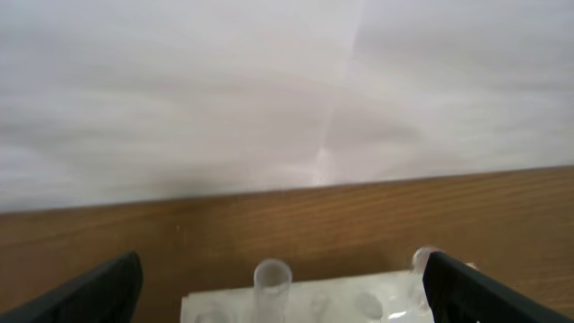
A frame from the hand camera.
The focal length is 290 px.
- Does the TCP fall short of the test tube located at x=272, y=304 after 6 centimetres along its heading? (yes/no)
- no
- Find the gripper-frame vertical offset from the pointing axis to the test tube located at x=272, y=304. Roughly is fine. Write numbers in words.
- down by six centimetres
